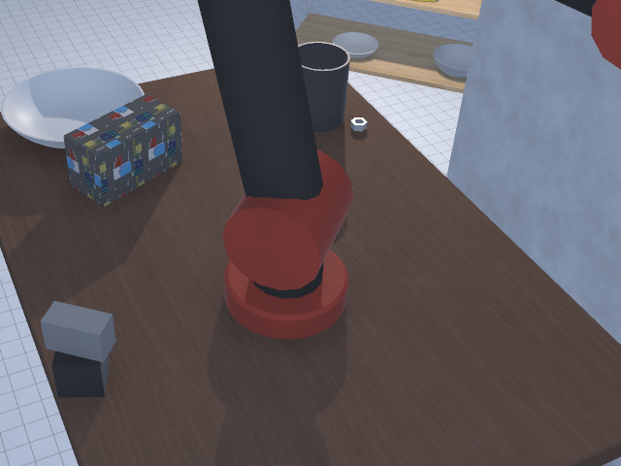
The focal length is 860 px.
From where the picture was taken, the bowl @ (65, 102) is about 118.6 centimeters away.
The box @ (123, 149) is farther from the camera than the block @ (79, 331) by 24.3 centimeters.
Of the mug @ (325, 83) and the surface at (345, 29), the camera is farther from the surface at (345, 29).
The camera depth at the surface at (302, 50) is 117.3 centimeters.
The distance from the camera to the surface at (590, 294) comes out to 143.6 centimeters.
The surface at (205, 231) has a depth from the camera of 100.2 centimeters.
From where the picture was taken, the surface at (362, 186) is about 108.7 centimeters away.
Between the block @ (79, 331) and the box @ (123, 149), the distance is 30.8 centimeters.
